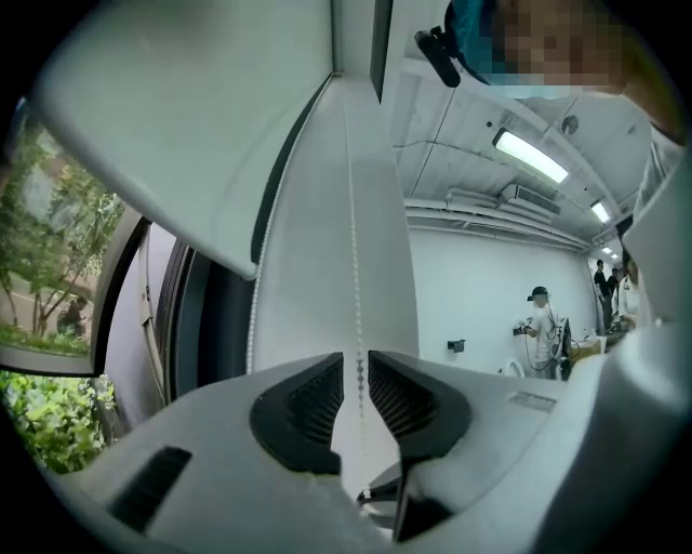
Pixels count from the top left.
### What distance is pixel (423, 219) from the camera at, in centimetres? No need to be exact. Number only.
190

### What is the depth value of pixel (426, 268), in centimetres? No need to be exact. Number only.
184

### Please tell me the depth of pixel (230, 294) as seen from the camera. (Unit: centimetres) No need to be exact. Number only.
18

